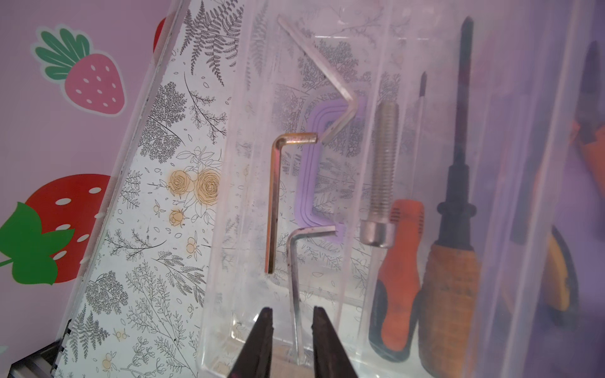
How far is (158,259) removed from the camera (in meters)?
0.260

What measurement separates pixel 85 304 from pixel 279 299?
274 millimetres

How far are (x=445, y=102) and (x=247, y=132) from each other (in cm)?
19.6

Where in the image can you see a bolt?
[383, 170]

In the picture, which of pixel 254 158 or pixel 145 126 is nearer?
pixel 254 158

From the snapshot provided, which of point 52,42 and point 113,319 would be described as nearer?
point 52,42

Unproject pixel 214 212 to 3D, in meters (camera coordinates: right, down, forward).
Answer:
(-0.092, 0.016, 0.244)

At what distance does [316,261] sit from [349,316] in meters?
0.060

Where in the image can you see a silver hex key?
(291, 260)

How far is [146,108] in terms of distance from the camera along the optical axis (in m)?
0.268

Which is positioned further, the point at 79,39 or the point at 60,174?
the point at 60,174

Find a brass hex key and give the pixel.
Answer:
[274,202]

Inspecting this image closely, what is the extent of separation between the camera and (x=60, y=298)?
1.079ft

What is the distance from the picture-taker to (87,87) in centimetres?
25.4

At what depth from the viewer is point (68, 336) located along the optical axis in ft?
0.985

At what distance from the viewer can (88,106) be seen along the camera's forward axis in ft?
0.859

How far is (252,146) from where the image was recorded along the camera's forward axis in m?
0.234

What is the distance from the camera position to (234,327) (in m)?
0.239

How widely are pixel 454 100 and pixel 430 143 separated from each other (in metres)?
0.041

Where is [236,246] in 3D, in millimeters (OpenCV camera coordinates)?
(-64, 50, 238)
